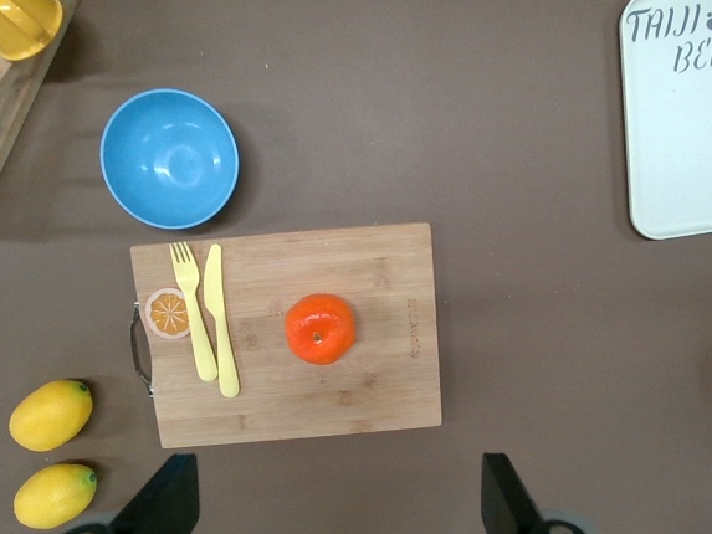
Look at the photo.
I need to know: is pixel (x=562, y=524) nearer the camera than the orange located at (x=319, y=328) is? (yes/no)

Yes

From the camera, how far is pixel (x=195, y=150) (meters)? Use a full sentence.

Relative to the camera, pixel (x=195, y=150) sits at a depth of 0.519 meters.

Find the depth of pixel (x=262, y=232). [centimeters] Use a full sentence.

Measured from the camera, pixel (x=262, y=232) is 54.3 centimeters away.

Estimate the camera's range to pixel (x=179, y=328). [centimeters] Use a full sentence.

Pixel (x=179, y=328) is at a depth of 53.9 centimeters.

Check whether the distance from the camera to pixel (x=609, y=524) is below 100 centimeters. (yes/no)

Yes

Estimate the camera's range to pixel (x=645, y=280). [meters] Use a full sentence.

The camera sees pixel (x=645, y=280) at a depth of 0.547 meters.

